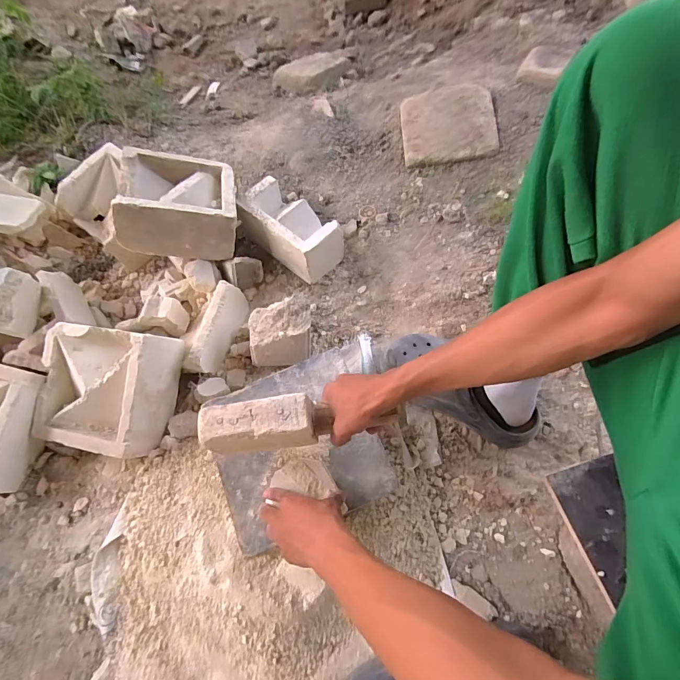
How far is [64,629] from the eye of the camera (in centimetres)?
57.0

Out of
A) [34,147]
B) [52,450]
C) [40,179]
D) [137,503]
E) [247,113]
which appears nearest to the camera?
[137,503]

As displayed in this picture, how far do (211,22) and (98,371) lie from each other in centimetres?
156.2

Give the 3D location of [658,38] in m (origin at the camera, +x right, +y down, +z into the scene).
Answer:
(0.218, -0.205, 0.279)

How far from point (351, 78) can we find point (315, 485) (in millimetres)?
1270

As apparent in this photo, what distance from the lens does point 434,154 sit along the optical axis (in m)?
0.88

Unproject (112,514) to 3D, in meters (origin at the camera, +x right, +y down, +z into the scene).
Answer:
(-0.364, 0.283, 0.625)

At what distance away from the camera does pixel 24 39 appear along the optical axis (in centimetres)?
137.7

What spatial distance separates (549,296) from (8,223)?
943 millimetres

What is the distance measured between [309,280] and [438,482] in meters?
0.45

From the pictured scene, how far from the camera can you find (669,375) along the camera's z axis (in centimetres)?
33.3

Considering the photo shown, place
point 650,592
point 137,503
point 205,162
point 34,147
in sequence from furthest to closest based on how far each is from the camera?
point 34,147 → point 205,162 → point 137,503 → point 650,592

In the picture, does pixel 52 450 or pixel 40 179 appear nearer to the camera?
pixel 52 450

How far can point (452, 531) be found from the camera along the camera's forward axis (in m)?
0.58

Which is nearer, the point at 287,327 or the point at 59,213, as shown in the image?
the point at 287,327

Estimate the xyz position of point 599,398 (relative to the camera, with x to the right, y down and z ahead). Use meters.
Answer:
(0.293, 0.067, 0.431)

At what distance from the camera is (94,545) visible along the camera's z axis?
1.991 feet

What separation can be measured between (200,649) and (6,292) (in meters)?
0.61

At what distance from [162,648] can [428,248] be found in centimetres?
79.7

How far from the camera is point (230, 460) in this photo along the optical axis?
582mm

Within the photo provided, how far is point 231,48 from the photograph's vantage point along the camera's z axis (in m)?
1.52

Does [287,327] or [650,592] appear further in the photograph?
[287,327]

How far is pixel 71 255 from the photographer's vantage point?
89.0 cm
